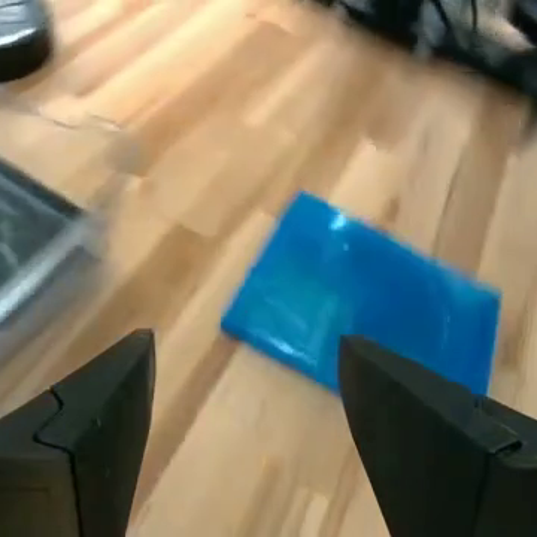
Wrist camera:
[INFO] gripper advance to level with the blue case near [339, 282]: 0.237 m
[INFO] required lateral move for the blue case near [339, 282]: Right
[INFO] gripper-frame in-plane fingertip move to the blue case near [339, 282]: Right by 0.082 m, down by 0.073 m
